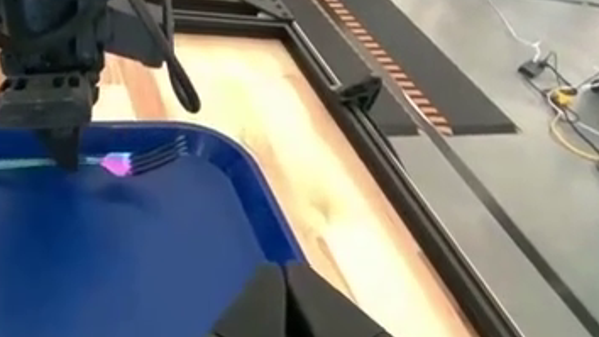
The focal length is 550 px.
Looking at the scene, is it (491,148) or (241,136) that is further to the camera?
(491,148)

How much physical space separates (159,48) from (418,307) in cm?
29.3

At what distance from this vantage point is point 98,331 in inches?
13.41

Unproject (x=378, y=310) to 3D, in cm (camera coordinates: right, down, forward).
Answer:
(6.1, 11.4, 44.7)

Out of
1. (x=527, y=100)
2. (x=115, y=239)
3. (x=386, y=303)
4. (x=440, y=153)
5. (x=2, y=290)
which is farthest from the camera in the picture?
(x=527, y=100)

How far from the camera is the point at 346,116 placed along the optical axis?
0.629 meters

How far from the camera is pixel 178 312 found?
37.3 cm

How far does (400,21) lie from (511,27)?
0.944 m

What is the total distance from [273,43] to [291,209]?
0.303m

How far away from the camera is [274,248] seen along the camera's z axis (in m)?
0.439

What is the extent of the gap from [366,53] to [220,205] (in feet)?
8.468

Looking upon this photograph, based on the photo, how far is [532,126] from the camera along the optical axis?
2942mm

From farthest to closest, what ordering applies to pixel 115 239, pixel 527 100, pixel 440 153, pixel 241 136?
pixel 527 100, pixel 440 153, pixel 241 136, pixel 115 239

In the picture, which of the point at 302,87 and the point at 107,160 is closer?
the point at 107,160

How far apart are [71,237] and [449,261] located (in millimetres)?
322

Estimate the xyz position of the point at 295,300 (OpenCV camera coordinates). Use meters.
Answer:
(-0.001, 0.021, 0.085)

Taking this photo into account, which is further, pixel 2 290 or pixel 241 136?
pixel 241 136

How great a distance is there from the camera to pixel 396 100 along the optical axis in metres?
2.684

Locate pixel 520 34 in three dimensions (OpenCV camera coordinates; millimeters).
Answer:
(1416, -866, 3857)

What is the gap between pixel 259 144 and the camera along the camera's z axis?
555 millimetres

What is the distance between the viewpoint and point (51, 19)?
0.335 m

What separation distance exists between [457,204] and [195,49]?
5.830 ft

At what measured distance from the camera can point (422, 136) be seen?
2516 millimetres
